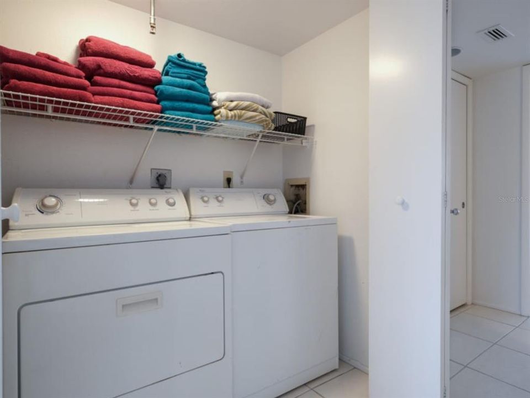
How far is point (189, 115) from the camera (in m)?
1.58
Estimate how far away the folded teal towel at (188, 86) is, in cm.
156.3
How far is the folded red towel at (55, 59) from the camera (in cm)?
131.0
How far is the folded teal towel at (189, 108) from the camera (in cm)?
156.5
